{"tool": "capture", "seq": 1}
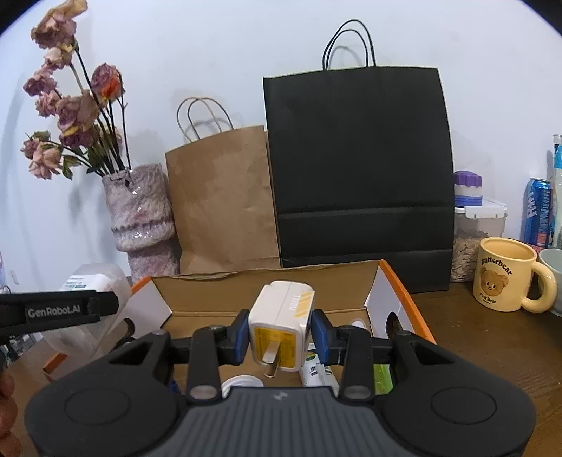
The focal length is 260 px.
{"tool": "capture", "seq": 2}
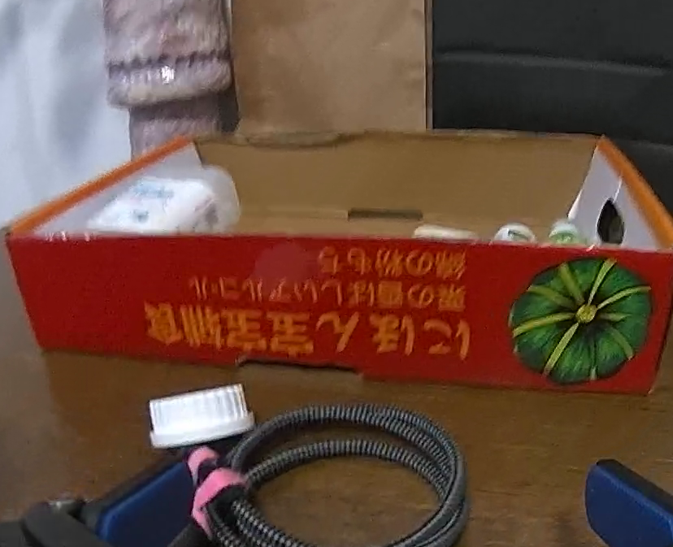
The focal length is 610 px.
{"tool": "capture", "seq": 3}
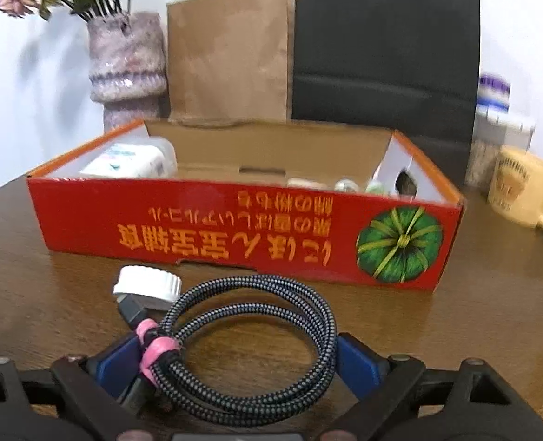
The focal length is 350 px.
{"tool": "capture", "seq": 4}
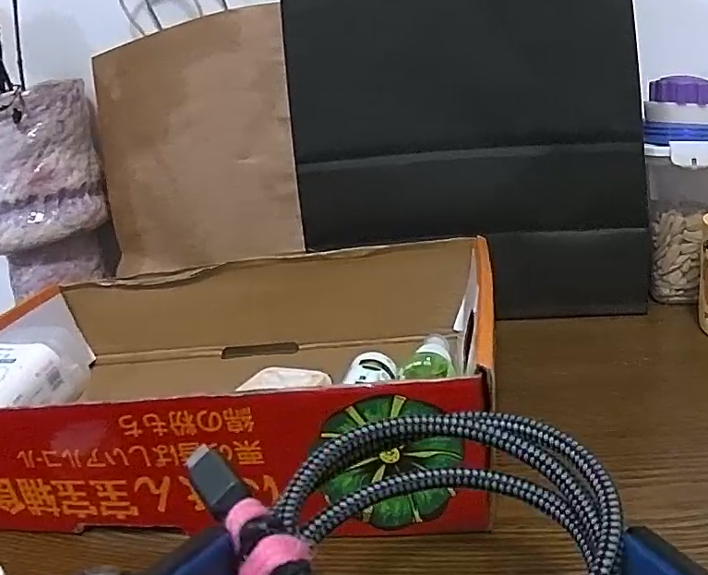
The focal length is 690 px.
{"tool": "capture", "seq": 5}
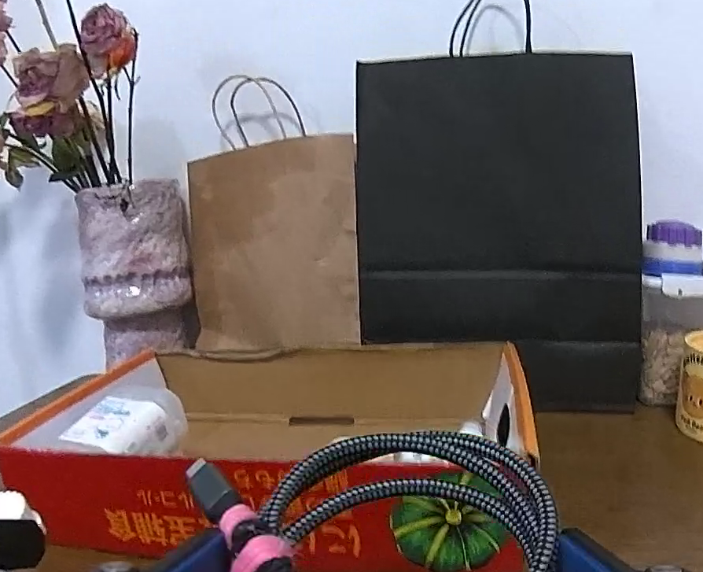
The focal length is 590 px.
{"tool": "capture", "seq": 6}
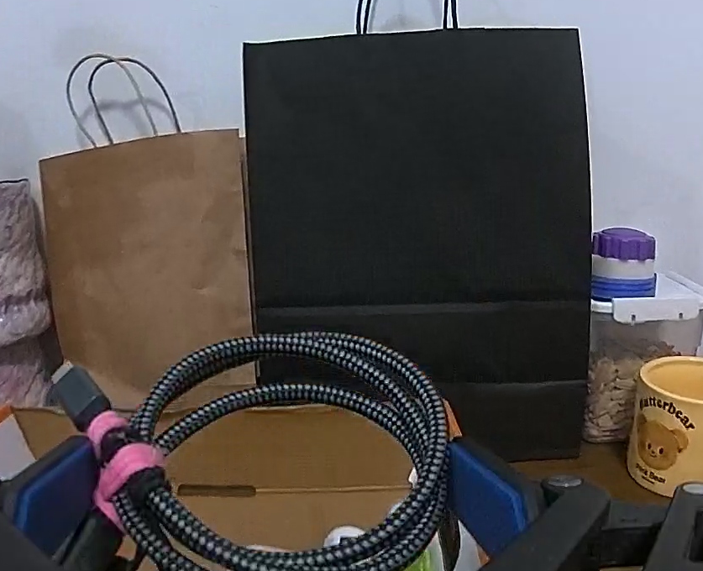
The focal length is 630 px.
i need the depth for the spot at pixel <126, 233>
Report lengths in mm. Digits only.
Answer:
532
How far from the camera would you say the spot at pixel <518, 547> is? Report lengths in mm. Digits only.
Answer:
74
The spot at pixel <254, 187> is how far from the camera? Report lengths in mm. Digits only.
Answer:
465
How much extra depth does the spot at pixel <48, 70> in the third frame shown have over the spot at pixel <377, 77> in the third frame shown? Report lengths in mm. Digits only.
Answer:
205
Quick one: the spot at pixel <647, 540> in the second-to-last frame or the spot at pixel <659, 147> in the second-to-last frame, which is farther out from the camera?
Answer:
spot at pixel <659, 147> in the second-to-last frame
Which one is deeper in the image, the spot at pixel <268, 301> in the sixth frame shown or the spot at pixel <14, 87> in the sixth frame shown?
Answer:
spot at pixel <14, 87> in the sixth frame shown
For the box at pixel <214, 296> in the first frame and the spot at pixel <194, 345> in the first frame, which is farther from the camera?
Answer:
box at pixel <214, 296> in the first frame
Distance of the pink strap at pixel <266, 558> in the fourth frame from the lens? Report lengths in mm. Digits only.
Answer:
128
